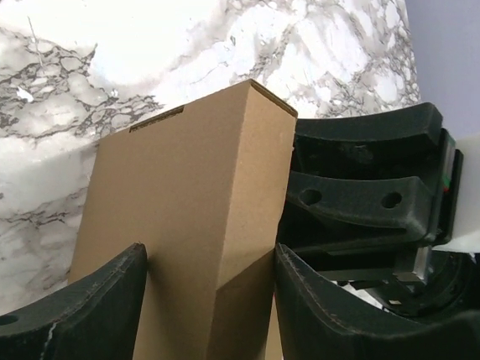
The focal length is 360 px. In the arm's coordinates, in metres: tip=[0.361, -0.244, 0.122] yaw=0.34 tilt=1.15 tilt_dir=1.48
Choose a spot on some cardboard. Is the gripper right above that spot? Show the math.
Cardboard: pixel (191, 174)
Spot straight below the gripper: (208, 251)
Gap right in the picture: about -0.008 m
Gap up in the picture: about 0.031 m
Picture right, in the arm's axes = (cos(yaw), sin(yaw)) = (cos(0.34), sin(0.34)) = (0.943, 0.333)
Picture up, in the arm's axes = (-sin(yaw), cos(yaw)) = (-0.333, 0.943)
Move = gap right * picture right + gap up * picture up = -0.008 * (0.943, 0.333) + 0.031 * (-0.333, 0.943) = (-0.018, 0.027) m
New position = tip + move = (0.361, -0.244) + (-0.018, 0.027) = (0.343, -0.217) m
Distance to move = sqrt((-0.018)^2 + 0.027^2) = 0.032 m
Lined up (within 0.02 m)? 0.032 >= 0.02, so no
